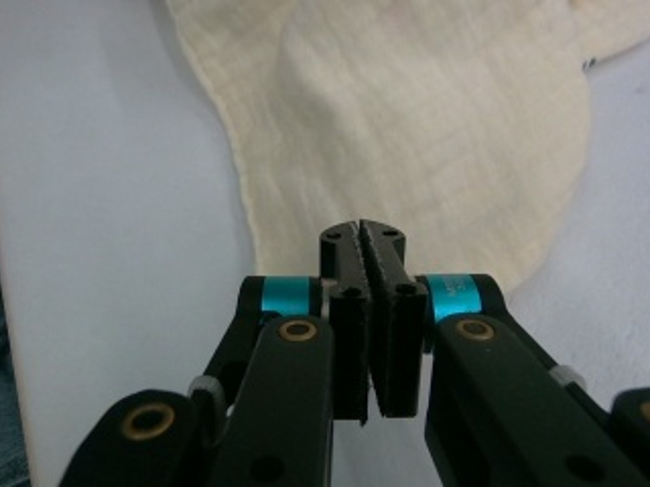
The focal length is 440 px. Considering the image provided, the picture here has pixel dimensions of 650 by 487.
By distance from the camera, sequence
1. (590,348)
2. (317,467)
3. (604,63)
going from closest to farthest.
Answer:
(317,467), (590,348), (604,63)

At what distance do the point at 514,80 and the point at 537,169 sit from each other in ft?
0.13

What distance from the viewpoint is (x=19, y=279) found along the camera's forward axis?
13.8 cm

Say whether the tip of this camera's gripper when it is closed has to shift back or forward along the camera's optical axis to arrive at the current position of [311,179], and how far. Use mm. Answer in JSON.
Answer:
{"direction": "forward", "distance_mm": 36}

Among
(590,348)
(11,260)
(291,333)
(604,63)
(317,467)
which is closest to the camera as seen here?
(317,467)

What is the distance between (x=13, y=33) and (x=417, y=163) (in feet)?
0.64

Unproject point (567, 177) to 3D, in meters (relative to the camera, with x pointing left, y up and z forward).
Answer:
(-0.079, 0.022, 0.146)

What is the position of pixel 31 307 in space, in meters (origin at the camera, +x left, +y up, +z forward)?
(0.091, -0.020, 0.133)

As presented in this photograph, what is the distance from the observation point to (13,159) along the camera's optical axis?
0.16 meters

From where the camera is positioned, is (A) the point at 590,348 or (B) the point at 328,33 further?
(B) the point at 328,33

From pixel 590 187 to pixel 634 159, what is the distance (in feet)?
0.07

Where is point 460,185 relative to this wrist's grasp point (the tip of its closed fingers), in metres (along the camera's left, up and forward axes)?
(-0.038, 0.025, 0.032)

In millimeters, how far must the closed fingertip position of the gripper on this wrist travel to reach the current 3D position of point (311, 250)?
17

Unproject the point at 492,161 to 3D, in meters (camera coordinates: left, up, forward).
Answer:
(-0.056, 0.028, 0.150)

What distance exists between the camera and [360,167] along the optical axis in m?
0.14

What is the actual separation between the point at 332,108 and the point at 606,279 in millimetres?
102

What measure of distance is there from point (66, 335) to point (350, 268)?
9.4 cm

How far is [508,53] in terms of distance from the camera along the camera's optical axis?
171mm

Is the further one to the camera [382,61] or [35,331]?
[382,61]

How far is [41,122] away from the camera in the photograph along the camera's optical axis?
6.70 inches

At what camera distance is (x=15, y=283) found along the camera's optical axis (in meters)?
0.14

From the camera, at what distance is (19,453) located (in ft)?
0.61

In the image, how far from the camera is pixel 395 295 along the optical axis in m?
0.08

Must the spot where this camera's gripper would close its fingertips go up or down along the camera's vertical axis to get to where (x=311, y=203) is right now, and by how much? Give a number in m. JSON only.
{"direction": "up", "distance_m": 0.019}

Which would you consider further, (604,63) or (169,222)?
(604,63)

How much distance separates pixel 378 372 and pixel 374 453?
0.04 meters

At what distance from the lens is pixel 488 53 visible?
171 mm
